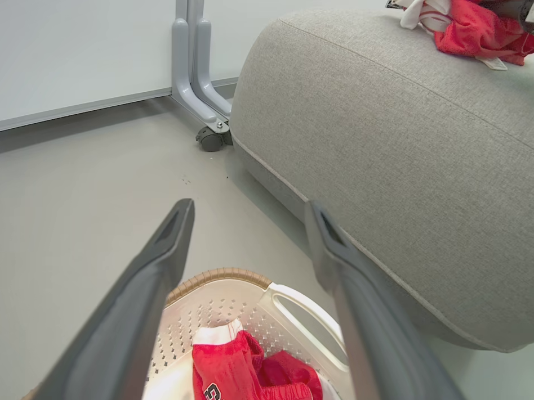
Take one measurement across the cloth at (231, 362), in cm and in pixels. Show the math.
Actual size: about 12.3 cm
Opposite edges: (193, 362), (301, 362)
Apparent size = 301 - 193 = 108 px
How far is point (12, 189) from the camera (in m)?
0.488
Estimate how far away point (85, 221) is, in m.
0.475
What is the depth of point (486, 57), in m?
0.315
